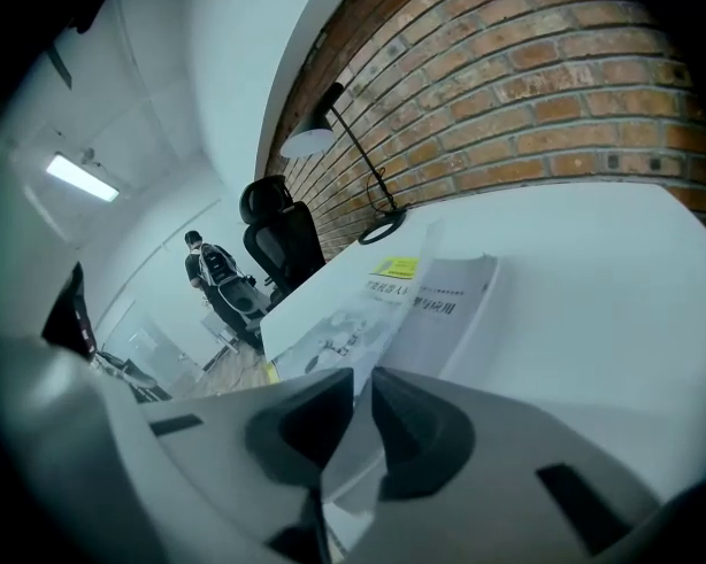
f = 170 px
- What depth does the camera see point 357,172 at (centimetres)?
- roughly 65.0 centimeters
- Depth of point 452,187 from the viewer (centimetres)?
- roughly 42.4 centimeters
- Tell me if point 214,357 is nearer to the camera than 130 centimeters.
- no
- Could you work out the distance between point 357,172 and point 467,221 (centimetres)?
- roughly 52.4 centimeters
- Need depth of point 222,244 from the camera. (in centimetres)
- roughly 258.5 centimeters
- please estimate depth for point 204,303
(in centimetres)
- roughly 249.2 centimeters
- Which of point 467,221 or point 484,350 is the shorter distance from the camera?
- point 484,350
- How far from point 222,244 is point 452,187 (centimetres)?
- roughly 337.6 centimeters
